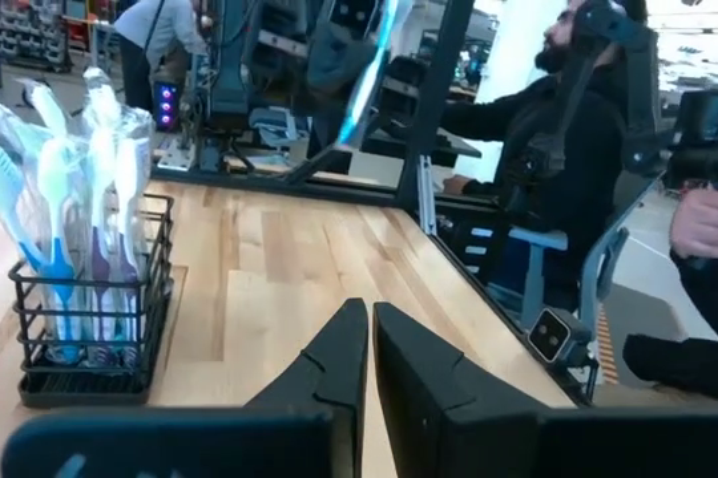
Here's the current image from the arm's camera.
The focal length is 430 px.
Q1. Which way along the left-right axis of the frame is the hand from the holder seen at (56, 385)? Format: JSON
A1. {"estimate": "right"}

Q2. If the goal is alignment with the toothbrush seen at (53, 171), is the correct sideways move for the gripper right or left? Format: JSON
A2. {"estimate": "left"}

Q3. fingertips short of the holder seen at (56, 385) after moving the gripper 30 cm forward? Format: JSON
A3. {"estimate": false}

